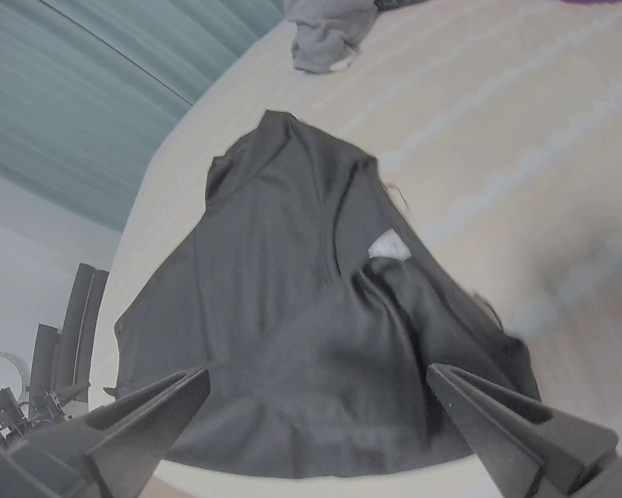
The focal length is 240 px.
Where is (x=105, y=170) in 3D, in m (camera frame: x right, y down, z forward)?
(-1.687, -0.650, 1.538)

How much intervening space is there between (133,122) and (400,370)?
198.8cm

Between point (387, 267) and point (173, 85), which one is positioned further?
point (173, 85)

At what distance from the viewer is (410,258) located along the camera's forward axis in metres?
0.143

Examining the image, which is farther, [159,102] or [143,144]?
[143,144]

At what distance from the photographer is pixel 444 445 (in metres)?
0.089

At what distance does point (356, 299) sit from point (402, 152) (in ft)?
0.402

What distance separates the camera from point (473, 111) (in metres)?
0.152

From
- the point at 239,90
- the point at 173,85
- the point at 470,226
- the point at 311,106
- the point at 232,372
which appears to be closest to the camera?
the point at 470,226

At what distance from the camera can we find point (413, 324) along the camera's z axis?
0.126m

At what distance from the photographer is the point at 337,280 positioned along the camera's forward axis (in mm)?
168

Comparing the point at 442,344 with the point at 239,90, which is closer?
the point at 442,344

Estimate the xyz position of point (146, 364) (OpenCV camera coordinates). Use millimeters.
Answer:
(-263, 183, 315)

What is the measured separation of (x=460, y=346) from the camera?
0.350 ft

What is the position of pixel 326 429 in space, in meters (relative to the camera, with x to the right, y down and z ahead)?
(0.010, 0.112, 0.126)

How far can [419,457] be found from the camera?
0.305ft

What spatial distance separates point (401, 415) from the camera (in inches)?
4.25

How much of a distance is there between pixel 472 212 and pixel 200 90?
1695 mm

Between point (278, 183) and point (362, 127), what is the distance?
0.347 feet

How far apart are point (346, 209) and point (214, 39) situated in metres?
1.543

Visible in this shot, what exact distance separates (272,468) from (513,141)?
0.941ft

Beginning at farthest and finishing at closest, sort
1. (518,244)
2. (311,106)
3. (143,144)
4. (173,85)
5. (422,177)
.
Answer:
(143,144), (173,85), (311,106), (422,177), (518,244)

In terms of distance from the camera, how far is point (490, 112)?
14.2 centimetres
